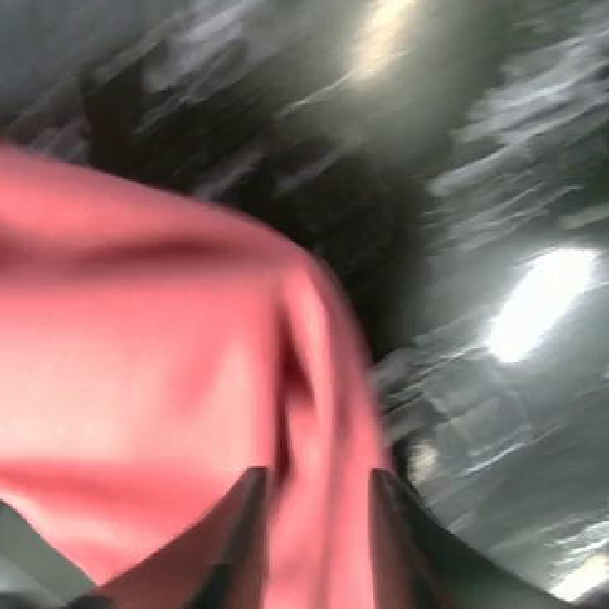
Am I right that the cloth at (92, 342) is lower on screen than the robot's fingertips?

no

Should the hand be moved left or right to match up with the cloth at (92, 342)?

left

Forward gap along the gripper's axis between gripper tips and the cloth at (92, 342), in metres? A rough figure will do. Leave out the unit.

0.05

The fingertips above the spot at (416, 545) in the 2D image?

yes

